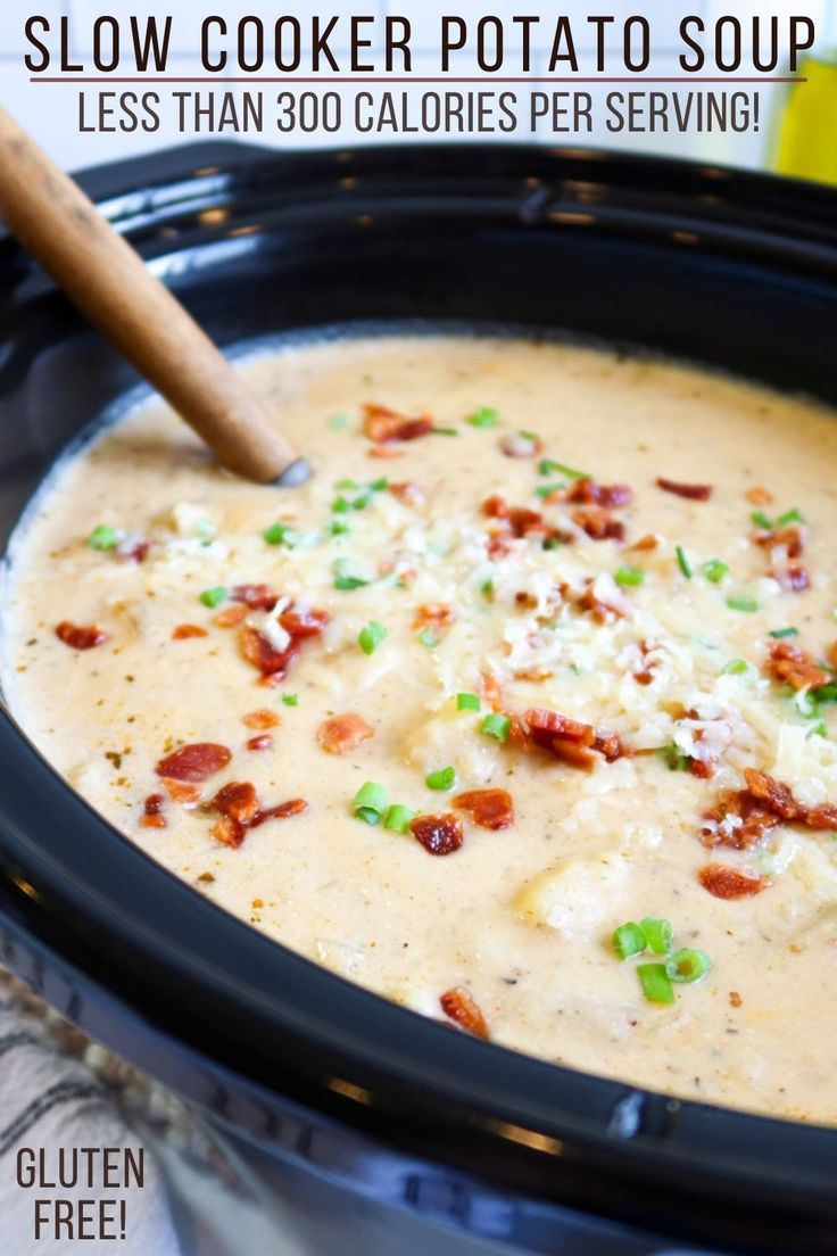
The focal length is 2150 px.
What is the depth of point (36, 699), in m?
0.562
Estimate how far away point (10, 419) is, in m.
0.620
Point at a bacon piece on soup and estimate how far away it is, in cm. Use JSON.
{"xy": [193, 761], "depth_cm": 53.8}
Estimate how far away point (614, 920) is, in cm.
50.1
